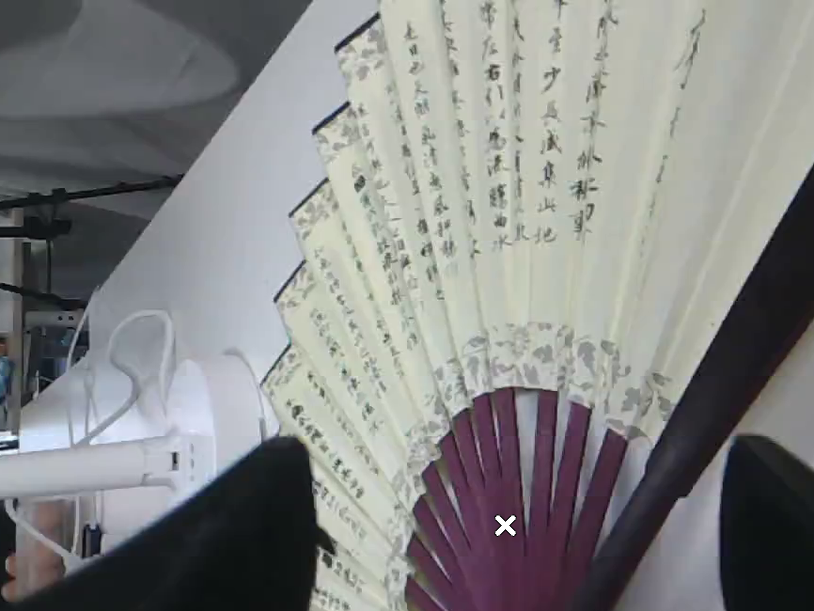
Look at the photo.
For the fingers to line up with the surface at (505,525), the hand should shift 2mm to the left.
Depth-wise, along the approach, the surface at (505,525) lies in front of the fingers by 140mm.
